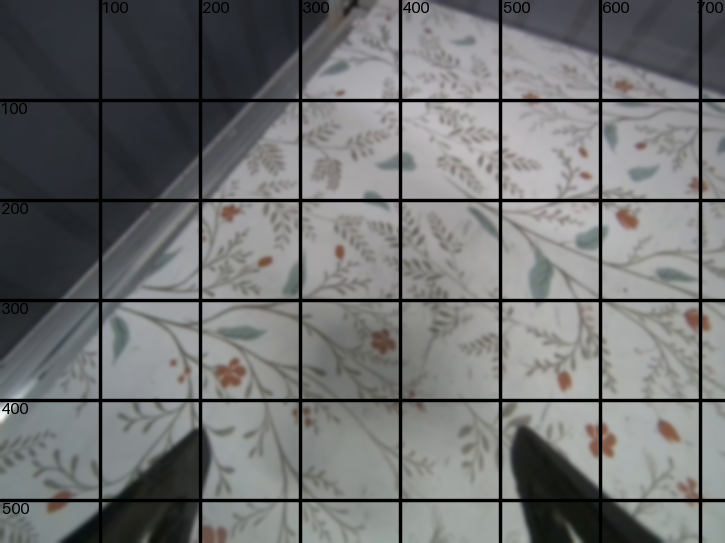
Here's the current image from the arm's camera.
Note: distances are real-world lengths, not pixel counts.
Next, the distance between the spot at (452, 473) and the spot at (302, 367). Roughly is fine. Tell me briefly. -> Around 97 mm.
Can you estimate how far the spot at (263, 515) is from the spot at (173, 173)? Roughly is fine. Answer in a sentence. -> My estimate is 273 mm.
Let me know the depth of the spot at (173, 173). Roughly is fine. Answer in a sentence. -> It's about 286 mm away.
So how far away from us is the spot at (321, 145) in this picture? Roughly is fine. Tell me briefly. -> Roughly 250 mm.
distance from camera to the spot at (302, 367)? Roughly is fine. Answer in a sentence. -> It's about 180 mm away.
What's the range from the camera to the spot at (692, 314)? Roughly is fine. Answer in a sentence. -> The depth is 200 mm.
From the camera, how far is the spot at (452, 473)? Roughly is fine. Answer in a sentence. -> The spot at (452, 473) sits about 161 mm away.
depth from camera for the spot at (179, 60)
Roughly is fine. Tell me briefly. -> 247 mm, roughly.
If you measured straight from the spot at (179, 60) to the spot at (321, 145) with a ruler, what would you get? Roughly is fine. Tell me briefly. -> ~132 mm
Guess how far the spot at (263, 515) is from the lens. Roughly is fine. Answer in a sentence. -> The spot at (263, 515) sits about 152 mm away.
